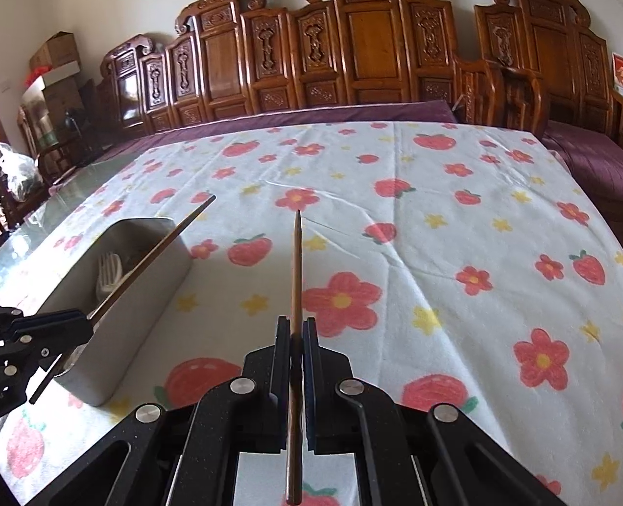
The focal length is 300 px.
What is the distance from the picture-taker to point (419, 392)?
180mm

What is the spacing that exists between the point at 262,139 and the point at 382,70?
75.9 cm

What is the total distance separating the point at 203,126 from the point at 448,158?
3.965 feet

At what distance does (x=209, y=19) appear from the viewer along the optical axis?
1.075m

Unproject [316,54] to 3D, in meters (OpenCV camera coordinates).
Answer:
(0.032, -0.833, 1.069)

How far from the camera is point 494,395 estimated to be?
0.164 m

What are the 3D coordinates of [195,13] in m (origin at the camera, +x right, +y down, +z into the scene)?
(-0.555, -1.187, 1.060)

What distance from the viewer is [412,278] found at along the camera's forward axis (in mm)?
257

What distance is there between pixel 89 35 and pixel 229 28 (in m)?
1.195

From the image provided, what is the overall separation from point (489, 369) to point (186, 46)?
169.0 cm

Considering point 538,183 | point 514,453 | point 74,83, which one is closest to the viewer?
point 514,453

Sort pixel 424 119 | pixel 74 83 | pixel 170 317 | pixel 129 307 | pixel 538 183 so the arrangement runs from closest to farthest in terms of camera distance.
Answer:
pixel 129 307 → pixel 170 317 → pixel 538 183 → pixel 424 119 → pixel 74 83

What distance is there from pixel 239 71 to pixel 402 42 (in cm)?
73.5

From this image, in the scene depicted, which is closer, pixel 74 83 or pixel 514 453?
pixel 514 453

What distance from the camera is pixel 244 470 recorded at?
0.153 m

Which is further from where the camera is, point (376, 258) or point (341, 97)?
point (341, 97)

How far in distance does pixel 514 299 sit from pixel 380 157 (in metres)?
0.308

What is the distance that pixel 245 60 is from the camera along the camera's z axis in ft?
3.787

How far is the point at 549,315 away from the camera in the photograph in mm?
197

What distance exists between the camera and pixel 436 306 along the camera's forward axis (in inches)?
9.09

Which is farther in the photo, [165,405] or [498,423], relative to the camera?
[165,405]

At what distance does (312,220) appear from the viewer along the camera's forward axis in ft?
1.139

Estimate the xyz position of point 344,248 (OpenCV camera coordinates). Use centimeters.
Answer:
(3.3, -0.4, 30.2)
